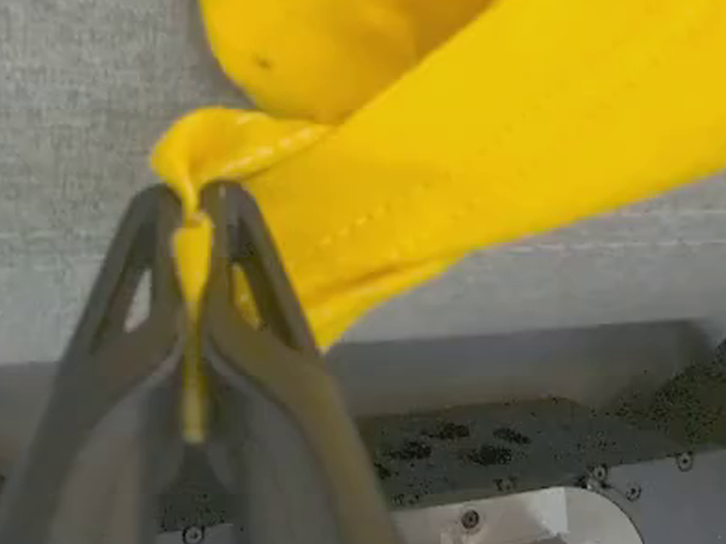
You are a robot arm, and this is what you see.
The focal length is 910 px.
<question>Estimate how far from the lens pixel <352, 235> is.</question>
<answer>5.2 inches.</answer>
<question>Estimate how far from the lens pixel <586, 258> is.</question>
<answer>7.6 inches.</answer>
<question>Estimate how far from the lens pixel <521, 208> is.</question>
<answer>5.7 inches.</answer>
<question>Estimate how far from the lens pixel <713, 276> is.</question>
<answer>8.5 inches.</answer>
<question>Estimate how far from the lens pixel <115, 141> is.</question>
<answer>5.0 inches.</answer>
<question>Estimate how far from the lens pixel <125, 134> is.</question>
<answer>5.0 inches.</answer>
